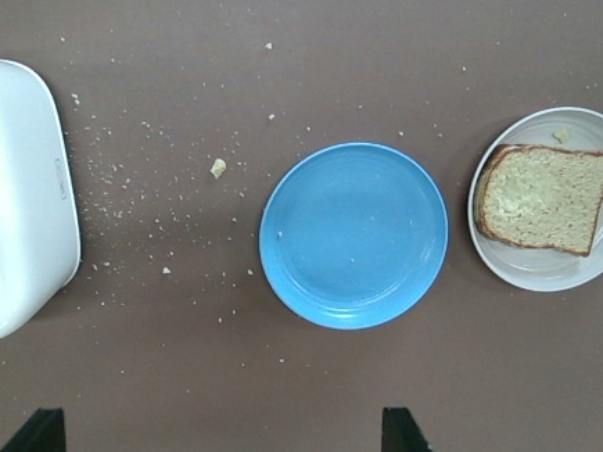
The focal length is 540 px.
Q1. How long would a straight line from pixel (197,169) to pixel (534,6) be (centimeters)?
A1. 38.5 cm.

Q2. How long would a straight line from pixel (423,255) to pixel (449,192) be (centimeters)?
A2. 7.5 cm.

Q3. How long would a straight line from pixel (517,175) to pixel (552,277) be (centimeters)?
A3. 12.8 cm.

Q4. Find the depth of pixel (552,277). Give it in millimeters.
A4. 614 mm.

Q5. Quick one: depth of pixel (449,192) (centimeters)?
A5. 59.1 cm.

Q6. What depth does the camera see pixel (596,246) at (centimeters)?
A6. 61.4 cm.

